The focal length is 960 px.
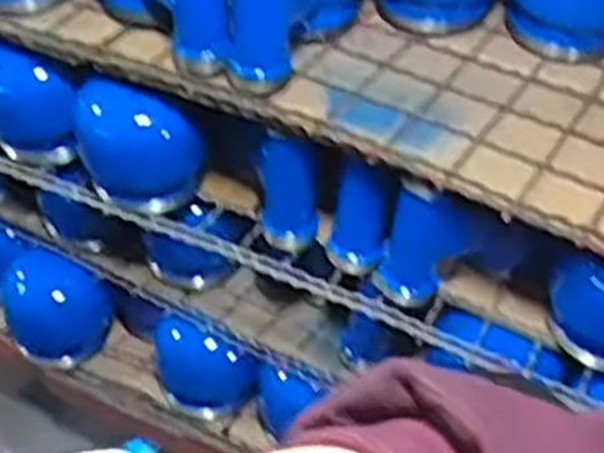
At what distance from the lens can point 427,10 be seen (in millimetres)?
698

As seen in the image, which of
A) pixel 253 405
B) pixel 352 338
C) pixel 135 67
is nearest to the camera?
pixel 135 67

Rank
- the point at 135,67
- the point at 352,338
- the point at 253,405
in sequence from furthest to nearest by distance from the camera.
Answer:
1. the point at 253,405
2. the point at 352,338
3. the point at 135,67

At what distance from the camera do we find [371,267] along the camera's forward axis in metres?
0.678

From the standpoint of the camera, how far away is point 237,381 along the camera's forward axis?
82.4 cm

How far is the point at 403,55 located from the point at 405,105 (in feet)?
0.208

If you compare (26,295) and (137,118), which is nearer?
(137,118)

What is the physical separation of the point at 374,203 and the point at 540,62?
164mm

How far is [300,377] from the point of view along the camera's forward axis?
77.7 centimetres

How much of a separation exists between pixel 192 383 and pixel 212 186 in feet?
0.656

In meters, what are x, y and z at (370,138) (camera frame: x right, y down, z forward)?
(0.042, -0.054, 0.595)

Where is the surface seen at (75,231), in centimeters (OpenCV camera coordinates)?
(-20.8, 0.4, 88.9)

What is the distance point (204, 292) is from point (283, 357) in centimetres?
9.6

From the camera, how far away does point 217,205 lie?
0.724 m

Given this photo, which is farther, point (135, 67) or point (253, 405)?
point (253, 405)

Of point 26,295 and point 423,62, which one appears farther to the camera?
point 26,295

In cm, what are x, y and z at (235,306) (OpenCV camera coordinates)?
(-5.6, 6.6, 80.5)

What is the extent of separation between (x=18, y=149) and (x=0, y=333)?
23.0cm

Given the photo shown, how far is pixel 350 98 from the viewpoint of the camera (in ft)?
2.057

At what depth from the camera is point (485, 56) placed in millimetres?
682

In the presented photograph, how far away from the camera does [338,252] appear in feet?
2.210

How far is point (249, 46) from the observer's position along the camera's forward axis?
0.606 m

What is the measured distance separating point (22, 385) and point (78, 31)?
45.4 centimetres
